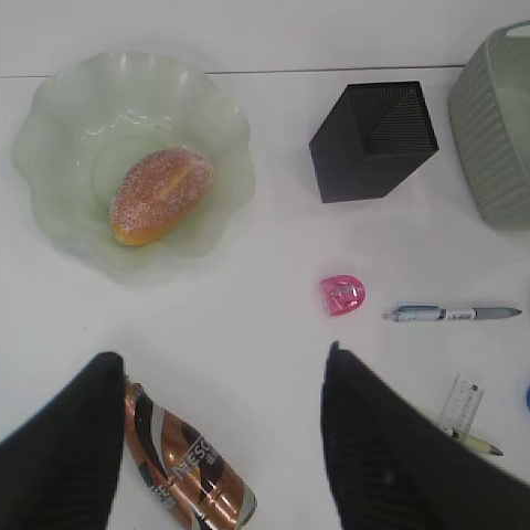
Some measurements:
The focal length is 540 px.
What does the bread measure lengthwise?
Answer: 4.3 inches
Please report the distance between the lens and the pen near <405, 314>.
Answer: 21.0 inches
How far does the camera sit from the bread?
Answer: 18.8 inches
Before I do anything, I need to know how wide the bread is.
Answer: 2.5 inches
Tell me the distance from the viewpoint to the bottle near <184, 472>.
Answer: 16.3 inches
